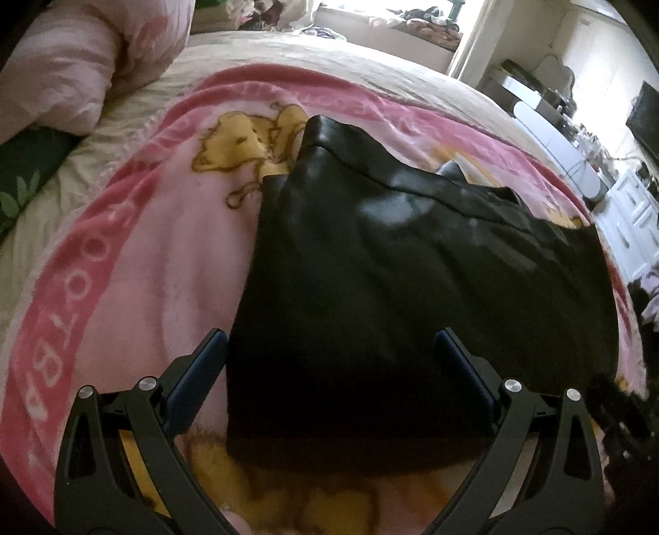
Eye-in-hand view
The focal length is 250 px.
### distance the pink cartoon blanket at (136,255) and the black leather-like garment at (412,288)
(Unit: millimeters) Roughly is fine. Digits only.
204

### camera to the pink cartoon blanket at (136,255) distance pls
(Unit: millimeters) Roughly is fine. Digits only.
162

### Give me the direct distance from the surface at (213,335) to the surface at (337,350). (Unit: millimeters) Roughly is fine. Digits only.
55

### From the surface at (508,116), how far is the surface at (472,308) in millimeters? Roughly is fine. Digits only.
1410

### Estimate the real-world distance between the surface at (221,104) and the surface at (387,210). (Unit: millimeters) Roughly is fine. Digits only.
330

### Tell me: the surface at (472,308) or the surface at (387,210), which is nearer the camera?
surface at (472,308)

